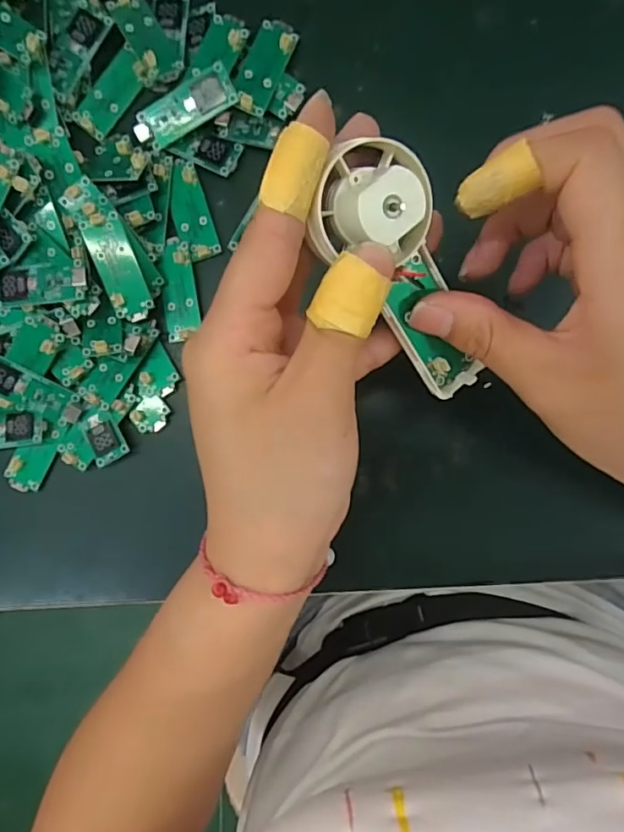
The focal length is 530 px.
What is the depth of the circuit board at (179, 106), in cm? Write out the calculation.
Endpoints: (137, 139), (230, 79)
Real size ≈ 5.3 cm
Size in the image = √((230 − 137)² + (139 − 79)²) = 111 px
Depth = focal length × real size / size in the image = 530 × 5.3 / 111 = 25.3 cm
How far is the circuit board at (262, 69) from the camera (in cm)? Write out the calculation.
Endpoints: (284, 23), (242, 111)
Real size ≈ 4.7 cm
Size in the image = √((284 − 242)² + (111 − 23)²) = 98 px
Depth = focal length × real size / size in the image = 530 × 4.7 / 98 = 25.4 cm
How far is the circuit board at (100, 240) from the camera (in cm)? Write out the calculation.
Endpoints: (75, 181), (145, 319)
Real size ≈ 7.3 cm
Size in the image = √((145 − 75)² + (319 − 181)²) = 155 px
Depth = focal length × real size / size in the image = 530 × 7.3 / 155 = 25.0 cm
